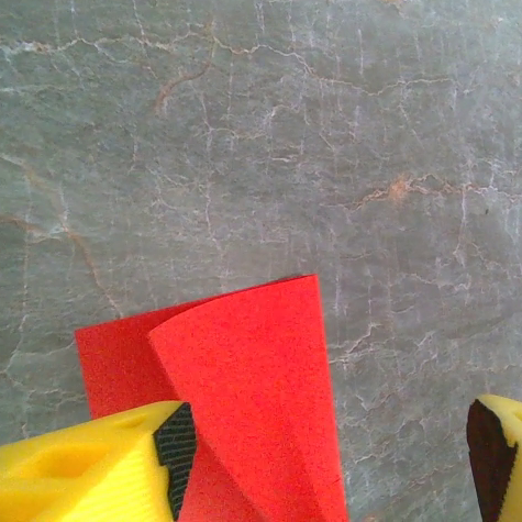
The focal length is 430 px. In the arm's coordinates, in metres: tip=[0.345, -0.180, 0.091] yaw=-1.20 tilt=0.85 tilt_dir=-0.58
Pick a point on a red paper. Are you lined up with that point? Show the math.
Red paper: at (242, 354)
Going straight down, the gripper lands at: (179, 360)
Error right in the image ≈ 0.024 m
Error up in the image ≈ -0.002 m
Image right, in the arm's axes = (cos(yaw), sin(yaw)) = (cos(-1.20), sin(-1.20)) = (0.362, -0.932)
Image up, in the arm's axes = (-sin(yaw), cos(yaw)) = (0.932, 0.362)
Move = error right · image right + error up · image up = 0.024 · (0.362, -0.932) + (-0.002) · (0.932, 0.362) = (0.007, -0.023) m
Goal = tip + move = (0.345, -0.180) + (0.007, -0.023) = (0.352, -0.203) m
Distance to move = √(0.007² + (-0.023)²) = 0.024 m
Lined up (within 0.02 m)? 0.024 ≥ 0.02, so no
